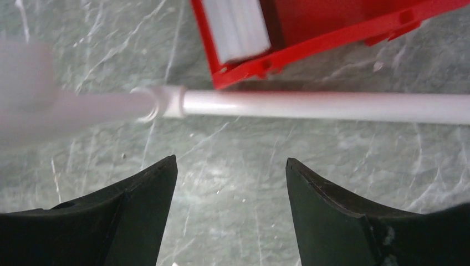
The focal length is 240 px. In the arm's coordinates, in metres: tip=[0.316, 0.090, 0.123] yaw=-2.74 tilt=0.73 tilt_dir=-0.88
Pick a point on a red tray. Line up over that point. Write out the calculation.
Red tray: at (312, 26)
Going straight down, the gripper lands at: (261, 131)
Gap right in the image ≈ 0.047 m
Gap up in the image ≈ 0.103 m
Image right, in the arm's axes = (cos(yaw), sin(yaw)) = (cos(-2.74), sin(-2.74)) = (-0.920, -0.391)
Image up, in the arm's axes = (-sin(yaw), cos(yaw)) = (0.391, -0.920)
Move = gap right × image right + gap up × image up = 0.047 × (-0.920, -0.391) + 0.103 × (0.391, -0.920) = (-0.003, -0.113) m
Goal = tip + move = (0.316, 0.090) + (-0.003, -0.113) = (0.313, -0.023) m
Length of the move = √((-0.003)² + (-0.113)²) = 0.113 m
Lined up before moving (within 0.02 m)? 0.113 ≥ 0.02, so no
